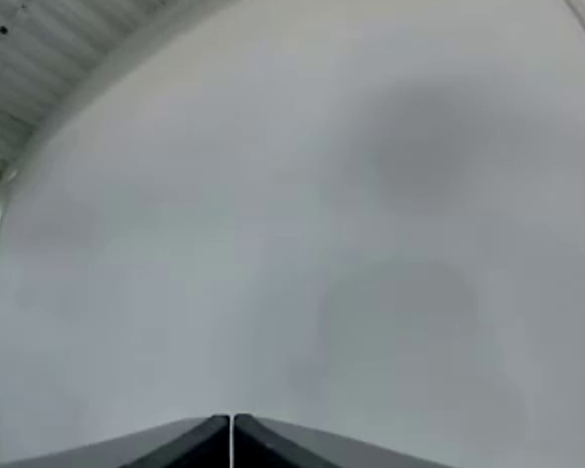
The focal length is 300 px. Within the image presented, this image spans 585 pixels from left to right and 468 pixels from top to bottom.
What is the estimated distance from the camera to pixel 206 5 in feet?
3.293

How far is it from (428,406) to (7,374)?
4.940 feet

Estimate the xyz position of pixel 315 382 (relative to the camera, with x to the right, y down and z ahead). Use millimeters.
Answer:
(33, 180, 354)

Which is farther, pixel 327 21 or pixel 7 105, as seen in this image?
pixel 7 105

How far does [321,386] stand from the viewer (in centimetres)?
34.9

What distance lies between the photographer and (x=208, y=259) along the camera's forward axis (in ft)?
1.691

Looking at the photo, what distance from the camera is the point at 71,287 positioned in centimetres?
75.6

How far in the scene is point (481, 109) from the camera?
1.255 feet

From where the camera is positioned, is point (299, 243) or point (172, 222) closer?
point (299, 243)

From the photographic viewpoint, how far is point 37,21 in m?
1.311

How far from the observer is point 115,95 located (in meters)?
1.139

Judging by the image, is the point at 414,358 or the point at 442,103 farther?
the point at 442,103

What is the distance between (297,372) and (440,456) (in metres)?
0.192

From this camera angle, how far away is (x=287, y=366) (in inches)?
14.93

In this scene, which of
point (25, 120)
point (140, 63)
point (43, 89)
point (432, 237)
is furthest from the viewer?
point (25, 120)

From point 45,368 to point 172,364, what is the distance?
62.2cm

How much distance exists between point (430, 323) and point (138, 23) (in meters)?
2.017

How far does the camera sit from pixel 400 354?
0.325 meters

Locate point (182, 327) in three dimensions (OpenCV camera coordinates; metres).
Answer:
(-0.186, 0.161, 0.487)

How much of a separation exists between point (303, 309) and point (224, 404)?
18.4 cm

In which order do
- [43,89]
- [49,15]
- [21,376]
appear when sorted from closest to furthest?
[21,376] < [49,15] < [43,89]

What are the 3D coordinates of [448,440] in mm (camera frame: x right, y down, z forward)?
(170, 204, 268)

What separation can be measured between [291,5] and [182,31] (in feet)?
1.790
